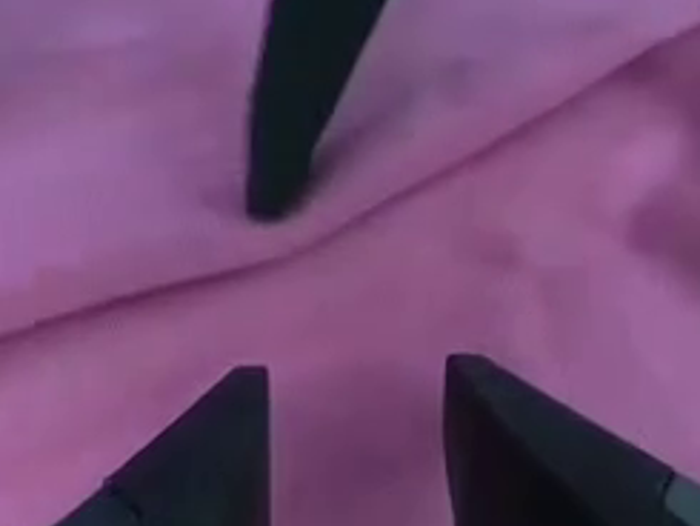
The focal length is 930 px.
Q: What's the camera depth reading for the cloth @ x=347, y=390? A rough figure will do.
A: Depth: 125 millimeters.
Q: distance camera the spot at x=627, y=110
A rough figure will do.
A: Somewhere near 133 millimeters.
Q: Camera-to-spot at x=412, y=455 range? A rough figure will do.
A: I'd say 124 millimeters.
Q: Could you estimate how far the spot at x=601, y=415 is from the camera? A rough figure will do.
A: 124 millimeters from the camera.
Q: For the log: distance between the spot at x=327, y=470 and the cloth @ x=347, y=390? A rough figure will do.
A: Straight line: 11 millimeters.
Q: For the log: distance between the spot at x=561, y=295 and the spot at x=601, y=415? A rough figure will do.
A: It's about 17 millimeters.
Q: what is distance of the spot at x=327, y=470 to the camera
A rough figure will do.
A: About 123 millimeters.
